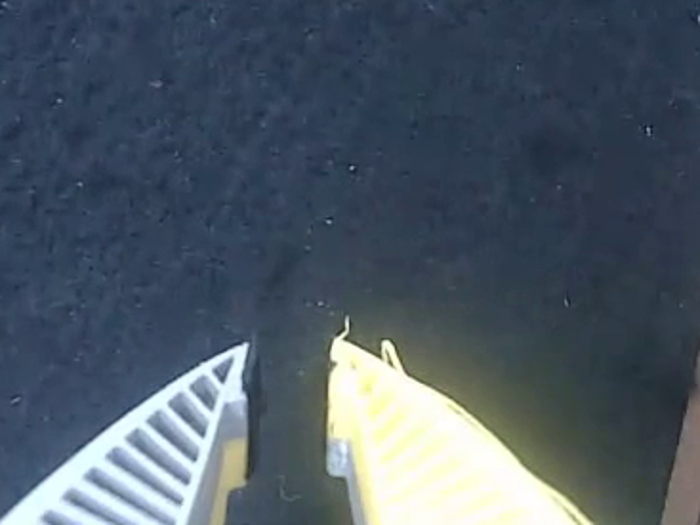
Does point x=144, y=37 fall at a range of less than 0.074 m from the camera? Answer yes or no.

No.

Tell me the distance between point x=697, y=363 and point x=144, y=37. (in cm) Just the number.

13.5

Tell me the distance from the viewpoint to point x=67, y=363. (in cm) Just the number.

16.1

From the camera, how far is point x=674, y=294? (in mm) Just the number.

183

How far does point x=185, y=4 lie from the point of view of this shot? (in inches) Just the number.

7.5

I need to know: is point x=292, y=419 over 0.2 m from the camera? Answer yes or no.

No.

